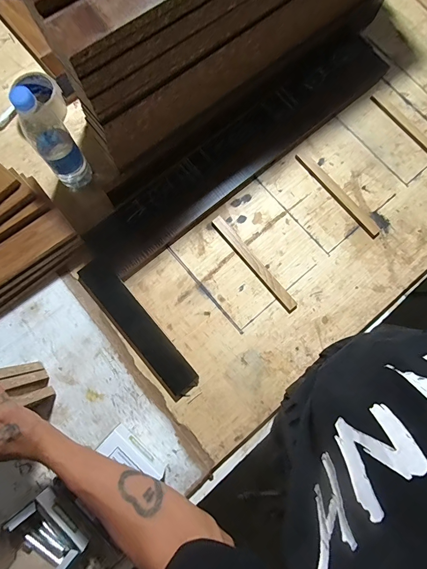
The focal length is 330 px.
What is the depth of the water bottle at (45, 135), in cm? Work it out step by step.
Edges: (29, 82), (72, 190)
Physical size ≈ 20.1 cm
Size in pixels = √((72 - 29)² + (190 - 82)²) = 116 px
Depth = focal length × physical size / size in pixels = 330 × 20.1 / 116 = 57.2 cm
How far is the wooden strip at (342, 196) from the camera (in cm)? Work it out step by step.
Edges: (297, 154), (378, 235)
Physical size ≈ 23.7 cm
Size in pixels = √((378 - 297)² + (235 - 154)²) = 115 px
Depth = focal length × physical size / size in pixels = 330 × 23.7 / 115 = 68.0 cm
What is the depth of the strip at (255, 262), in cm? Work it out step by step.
Edges: (214, 218), (294, 310)
Physical size ≈ 23.8 cm
Size in pixels = √((294 - 214)² + (310 - 218)²) = 122 px
Depth = focal length × physical size / size in pixels = 330 × 23.8 / 122 = 64.4 cm
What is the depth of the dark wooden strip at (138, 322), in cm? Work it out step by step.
Edges: (87, 264), (189, 391)
Physical size ≈ 30.1 cm
Size in pixels = √((189 - 87)² + (391 - 264)²) = 163 px
Depth = focal length × physical size / size in pixels = 330 × 30.1 / 163 = 60.9 cm
